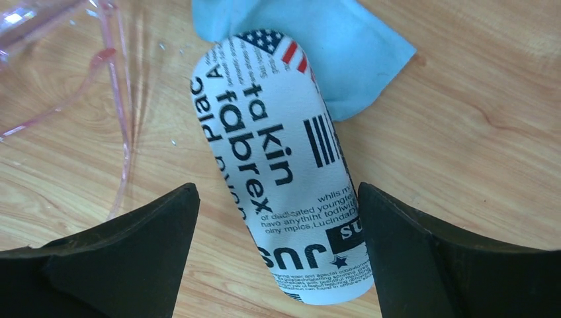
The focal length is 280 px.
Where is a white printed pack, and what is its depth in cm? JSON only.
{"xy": [260, 105], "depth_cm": 12.6}
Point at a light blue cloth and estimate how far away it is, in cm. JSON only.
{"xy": [357, 51], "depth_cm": 14.6}
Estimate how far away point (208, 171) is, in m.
0.177
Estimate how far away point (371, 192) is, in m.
0.127
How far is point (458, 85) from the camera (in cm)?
15.8
